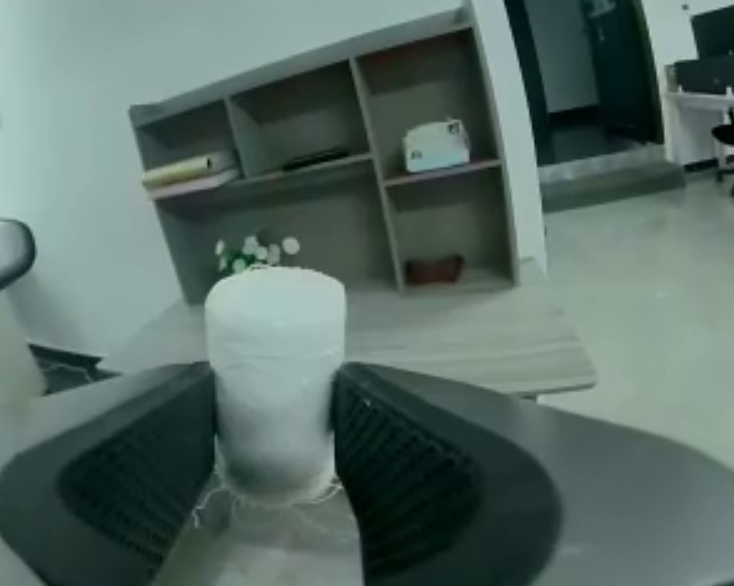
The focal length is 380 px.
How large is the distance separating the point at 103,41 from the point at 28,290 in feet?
3.589

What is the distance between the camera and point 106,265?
1029 millimetres

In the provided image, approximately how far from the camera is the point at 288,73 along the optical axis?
616mm

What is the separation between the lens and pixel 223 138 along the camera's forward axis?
30.00 inches

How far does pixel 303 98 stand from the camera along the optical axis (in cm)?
71.1

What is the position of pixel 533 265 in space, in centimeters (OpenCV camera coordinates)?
(34.7, -4.5, 79.2)

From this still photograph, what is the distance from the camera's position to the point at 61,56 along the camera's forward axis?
70.8cm

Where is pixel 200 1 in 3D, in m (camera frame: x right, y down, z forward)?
(-0.363, -0.652, 0.620)

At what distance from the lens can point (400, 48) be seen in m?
0.640

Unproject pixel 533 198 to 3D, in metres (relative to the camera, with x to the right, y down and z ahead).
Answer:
(0.349, -0.180, 0.760)

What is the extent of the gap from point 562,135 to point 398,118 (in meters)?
3.162

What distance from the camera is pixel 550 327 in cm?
61.7

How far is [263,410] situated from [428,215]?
29.22 inches

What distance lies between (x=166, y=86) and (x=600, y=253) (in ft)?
7.207

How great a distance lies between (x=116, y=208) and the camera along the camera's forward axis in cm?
92.0

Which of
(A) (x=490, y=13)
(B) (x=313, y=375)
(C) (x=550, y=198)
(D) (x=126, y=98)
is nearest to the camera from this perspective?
(B) (x=313, y=375)

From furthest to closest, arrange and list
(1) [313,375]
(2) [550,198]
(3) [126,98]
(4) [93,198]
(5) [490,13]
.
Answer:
(2) [550,198]
(4) [93,198]
(3) [126,98]
(5) [490,13]
(1) [313,375]

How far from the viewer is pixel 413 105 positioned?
694mm

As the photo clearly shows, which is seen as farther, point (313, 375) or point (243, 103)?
point (243, 103)

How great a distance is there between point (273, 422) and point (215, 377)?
0.069 ft

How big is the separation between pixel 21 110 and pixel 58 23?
0.358m

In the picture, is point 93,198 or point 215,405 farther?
point 93,198
